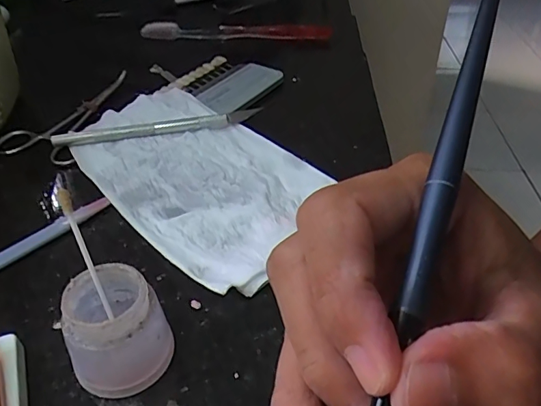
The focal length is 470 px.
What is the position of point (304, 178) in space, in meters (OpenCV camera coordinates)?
(0.021, -0.015, 0.280)

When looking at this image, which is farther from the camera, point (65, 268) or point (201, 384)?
point (65, 268)

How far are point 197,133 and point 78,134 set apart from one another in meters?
0.079

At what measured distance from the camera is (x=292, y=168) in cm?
28.8

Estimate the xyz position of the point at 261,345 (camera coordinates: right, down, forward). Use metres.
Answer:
(-0.004, 0.061, 0.200)

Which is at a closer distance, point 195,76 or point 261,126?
point 261,126

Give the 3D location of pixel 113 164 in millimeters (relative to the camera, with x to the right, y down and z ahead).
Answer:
(-99, -24, 295)

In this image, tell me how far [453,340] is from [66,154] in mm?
276

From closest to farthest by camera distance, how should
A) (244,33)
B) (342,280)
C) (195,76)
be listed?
(342,280), (195,76), (244,33)

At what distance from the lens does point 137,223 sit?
0.256m

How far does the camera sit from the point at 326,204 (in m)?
0.116

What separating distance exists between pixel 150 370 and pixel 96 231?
0.097 metres

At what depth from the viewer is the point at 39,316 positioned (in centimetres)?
21.4

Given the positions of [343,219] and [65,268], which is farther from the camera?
[65,268]

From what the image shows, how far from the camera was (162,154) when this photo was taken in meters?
0.299

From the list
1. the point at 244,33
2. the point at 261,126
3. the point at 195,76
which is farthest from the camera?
the point at 244,33

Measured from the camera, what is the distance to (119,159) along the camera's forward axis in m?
0.296

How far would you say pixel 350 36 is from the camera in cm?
46.1

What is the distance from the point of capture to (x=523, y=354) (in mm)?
99

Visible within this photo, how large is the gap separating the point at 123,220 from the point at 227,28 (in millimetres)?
275

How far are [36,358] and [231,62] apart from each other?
0.294m

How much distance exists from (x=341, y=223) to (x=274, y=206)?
0.153 m

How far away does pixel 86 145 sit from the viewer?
308 mm
